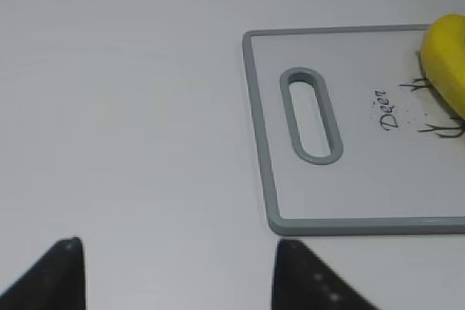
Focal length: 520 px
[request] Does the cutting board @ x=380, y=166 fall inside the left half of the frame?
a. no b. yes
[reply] a.
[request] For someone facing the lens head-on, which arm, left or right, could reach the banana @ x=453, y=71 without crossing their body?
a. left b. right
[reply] a.
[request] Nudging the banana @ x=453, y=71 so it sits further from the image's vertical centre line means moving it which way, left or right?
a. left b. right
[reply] b.
